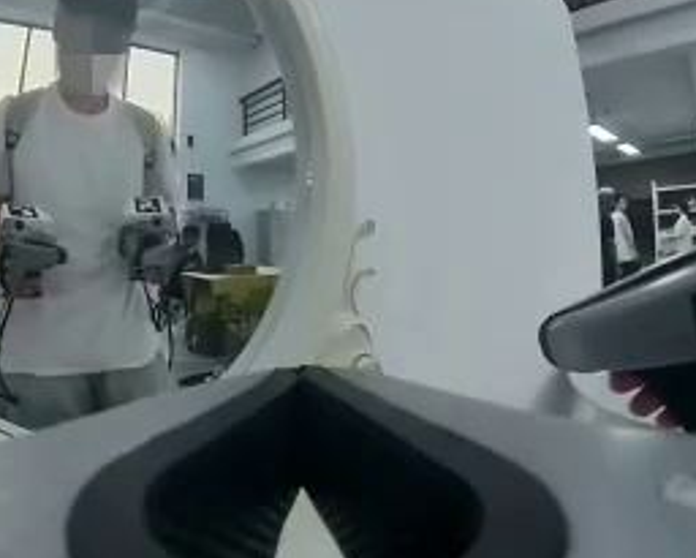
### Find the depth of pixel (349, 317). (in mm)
Depth: 507 millimeters.

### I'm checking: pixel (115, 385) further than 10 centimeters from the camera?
Yes

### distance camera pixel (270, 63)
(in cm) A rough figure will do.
That's 44 centimeters.

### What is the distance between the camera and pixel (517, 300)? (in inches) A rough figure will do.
I'd estimate 37 inches.

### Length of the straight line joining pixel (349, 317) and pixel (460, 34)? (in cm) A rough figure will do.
It's about 63 centimeters.

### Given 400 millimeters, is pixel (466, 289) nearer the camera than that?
No

